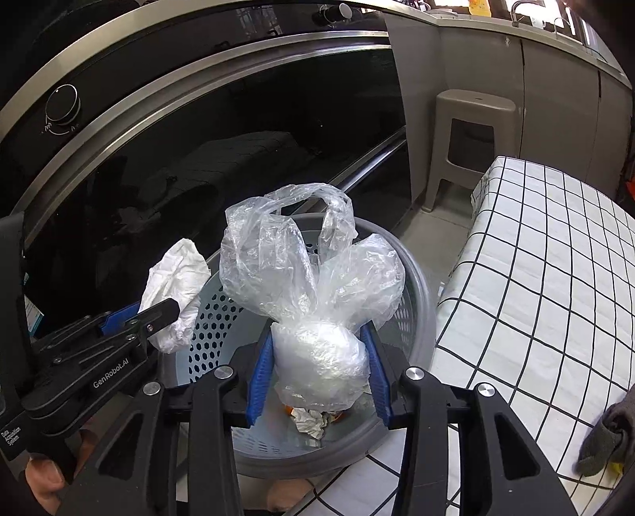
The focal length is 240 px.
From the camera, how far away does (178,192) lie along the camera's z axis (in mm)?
262

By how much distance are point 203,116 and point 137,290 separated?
244 mm

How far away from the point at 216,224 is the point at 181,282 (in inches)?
6.53

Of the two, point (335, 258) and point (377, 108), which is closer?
point (335, 258)

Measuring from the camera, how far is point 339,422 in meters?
0.32

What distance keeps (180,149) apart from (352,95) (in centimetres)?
35.1

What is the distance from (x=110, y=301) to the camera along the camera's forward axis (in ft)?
0.78

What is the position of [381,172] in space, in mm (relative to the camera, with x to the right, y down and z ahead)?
(159, -253, 578)

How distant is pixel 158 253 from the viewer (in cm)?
27.3

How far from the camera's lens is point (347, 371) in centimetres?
9.7

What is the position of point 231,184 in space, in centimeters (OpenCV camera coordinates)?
(-12.4, -12.3, 31.4)

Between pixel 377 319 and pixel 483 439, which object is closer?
pixel 483 439

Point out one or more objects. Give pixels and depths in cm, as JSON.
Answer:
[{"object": "beige plastic stool", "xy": [468, 139], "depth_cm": 59.1}]

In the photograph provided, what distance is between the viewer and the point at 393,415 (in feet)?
0.20

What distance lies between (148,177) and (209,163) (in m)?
0.08

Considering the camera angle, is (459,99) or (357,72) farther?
(459,99)

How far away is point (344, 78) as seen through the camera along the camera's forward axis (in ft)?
1.18

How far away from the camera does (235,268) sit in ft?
0.39
